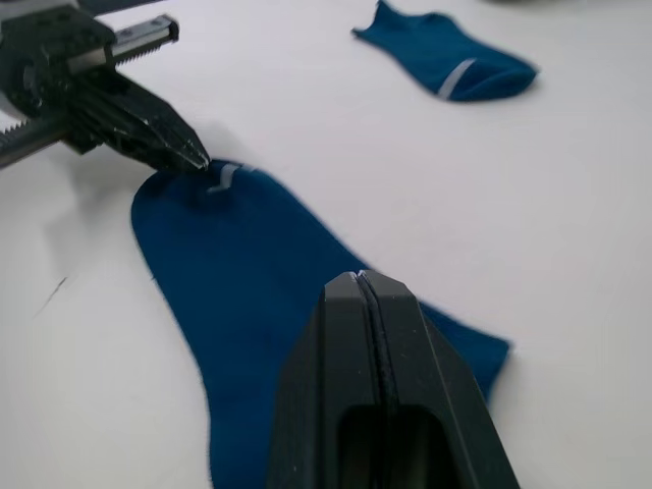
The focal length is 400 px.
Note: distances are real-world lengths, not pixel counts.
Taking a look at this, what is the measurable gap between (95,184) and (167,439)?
164 millimetres

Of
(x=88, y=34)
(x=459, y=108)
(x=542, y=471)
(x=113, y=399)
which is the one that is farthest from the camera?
(x=459, y=108)

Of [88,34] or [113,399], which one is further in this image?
[88,34]

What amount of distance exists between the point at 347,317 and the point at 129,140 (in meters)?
0.16

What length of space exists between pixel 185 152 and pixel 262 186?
0.04 metres

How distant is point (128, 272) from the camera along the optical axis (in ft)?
0.58

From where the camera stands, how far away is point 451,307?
0.15 m

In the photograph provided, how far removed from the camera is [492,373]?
0.409ft

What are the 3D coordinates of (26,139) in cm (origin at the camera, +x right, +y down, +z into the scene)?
(-13.7, -4.8, 18.1)

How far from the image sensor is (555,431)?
0.370 ft

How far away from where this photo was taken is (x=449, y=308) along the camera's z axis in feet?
0.48

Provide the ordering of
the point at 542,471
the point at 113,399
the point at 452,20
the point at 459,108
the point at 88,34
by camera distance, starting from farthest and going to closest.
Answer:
1. the point at 452,20
2. the point at 459,108
3. the point at 88,34
4. the point at 113,399
5. the point at 542,471

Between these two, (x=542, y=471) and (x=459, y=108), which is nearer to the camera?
(x=542, y=471)

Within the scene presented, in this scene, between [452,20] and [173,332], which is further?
[452,20]

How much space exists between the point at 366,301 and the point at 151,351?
0.11m

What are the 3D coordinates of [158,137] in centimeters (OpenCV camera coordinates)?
(-7.5, -4.7, 17.7)

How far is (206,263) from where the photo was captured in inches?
6.78

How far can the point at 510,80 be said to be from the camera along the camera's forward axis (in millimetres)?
259

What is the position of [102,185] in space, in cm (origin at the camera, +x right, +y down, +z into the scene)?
(-12.8, -3.3, 22.7)

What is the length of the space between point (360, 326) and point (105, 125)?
0.17 meters

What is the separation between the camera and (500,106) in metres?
0.25

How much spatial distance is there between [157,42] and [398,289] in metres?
0.22

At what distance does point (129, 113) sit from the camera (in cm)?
17.6
